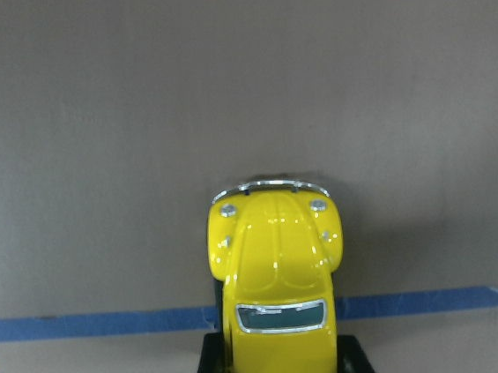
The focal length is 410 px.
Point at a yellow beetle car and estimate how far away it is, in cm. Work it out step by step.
Pixel: (274, 228)
Edge pixels: (221, 301), (333, 301)
Size in pixels = 333 − 221 = 112 px
Actual size ≈ 3.7 cm
Depth = focal length × actual size ÷ size in pixels = 410 × 3.7 ÷ 112 = 13.5 cm
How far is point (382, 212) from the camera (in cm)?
16.0
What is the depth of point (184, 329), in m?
0.164
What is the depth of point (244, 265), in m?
0.134
